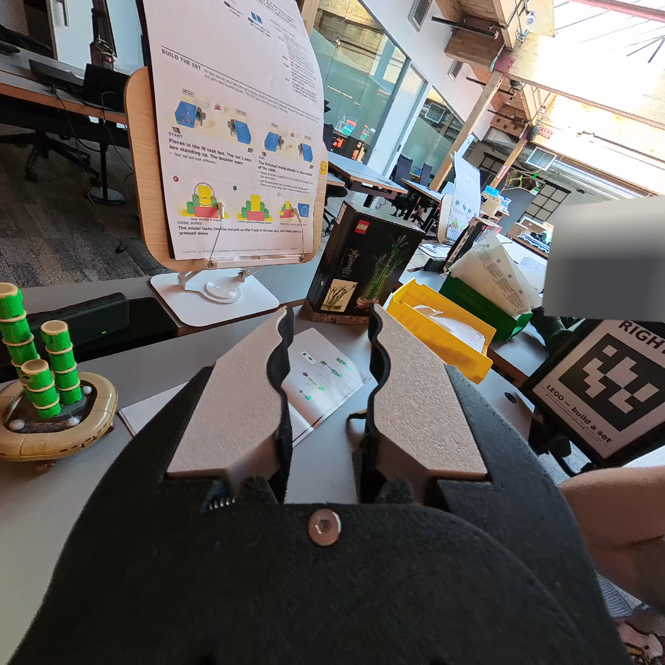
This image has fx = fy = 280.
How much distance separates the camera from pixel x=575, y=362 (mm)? 670mm
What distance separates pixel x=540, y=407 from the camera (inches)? 28.9in
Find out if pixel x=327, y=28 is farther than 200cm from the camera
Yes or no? Yes
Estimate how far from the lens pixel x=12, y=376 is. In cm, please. 34.0cm
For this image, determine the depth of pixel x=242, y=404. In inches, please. 3.1in
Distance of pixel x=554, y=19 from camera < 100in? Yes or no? No
